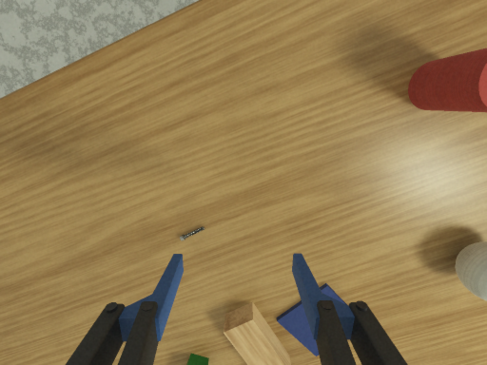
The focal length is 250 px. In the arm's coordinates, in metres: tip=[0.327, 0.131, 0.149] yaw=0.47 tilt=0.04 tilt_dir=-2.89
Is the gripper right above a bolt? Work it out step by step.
Bolt: at (191, 233)
Going straight down, the gripper lands at: (242, 197)
Gap right in the picture ≈ -0.053 m
Gap up in the picture ≈ -0.039 m
Picture right, in the arm's axes = (cos(yaw), sin(yaw)) = (cos(0.47), sin(0.47)) = (0.892, 0.453)
Picture up, in the arm's axes = (-sin(yaw), cos(yaw)) = (-0.453, 0.892)
Move = gap right × picture right + gap up × picture up = -0.053 × (0.892, 0.453) + (-0.039) × (-0.453, 0.892) = (-0.030, -0.059) m
New position = tip + move = (0.327, 0.131) + (-0.030, -0.059) = (0.297, 0.072) m
Length of the move = √((-0.030)² + (-0.059)²) = 0.066 m
Lined up (within 0.02 m)? 0.066 ≥ 0.02, so no
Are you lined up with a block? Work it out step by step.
Block: at (254, 337)
Going straight down, the gripper lands at: (242, 197)
Gap right in the picture ≈ 0.014 m
Gap up in the picture ≈ -0.155 m
Picture right, in the arm's axes = (cos(yaw), sin(yaw)) = (cos(0.47), sin(0.47)) = (0.892, 0.453)
Picture up, in the arm's axes = (-sin(yaw), cos(yaw)) = (-0.453, 0.892)
Move = gap right × picture right + gap up × picture up = 0.014 × (0.892, 0.453) + (-0.155) × (-0.453, 0.892) = (0.083, -0.132) m
New position = tip + move = (0.327, 0.131) + (0.083, -0.132) = (0.410, -0.001) m
Length of the move = √(0.083² + (-0.132)²) = 0.156 m
Lined up (within 0.02 m)? 0.156 ≥ 0.02, so no
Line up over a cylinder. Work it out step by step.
Cylinder: at (452, 84)
Going straight down, the gripper lands at: (242, 197)
Gap right in the picture ≈ 0.145 m
Gap up in the picture ≈ 0.104 m
Picture right, in the arm's axes = (cos(yaw), sin(yaw)) = (cos(0.47), sin(0.47)) = (0.892, 0.453)
Picture up, in the arm's axes = (-sin(yaw), cos(yaw)) = (-0.453, 0.892)
Move = gap right × picture right + gap up × picture up = 0.145 × (0.892, 0.453) + 0.104 × (-0.453, 0.892) = (0.082, 0.158) m
New position = tip + move = (0.327, 0.131) + (0.082, 0.158) = (0.409, 0.289) m
Length of the move = √(0.082² + 0.158²) = 0.178 m
Lined up to begin with (within 0.02 m)? 0.178 ≥ 0.02, so no
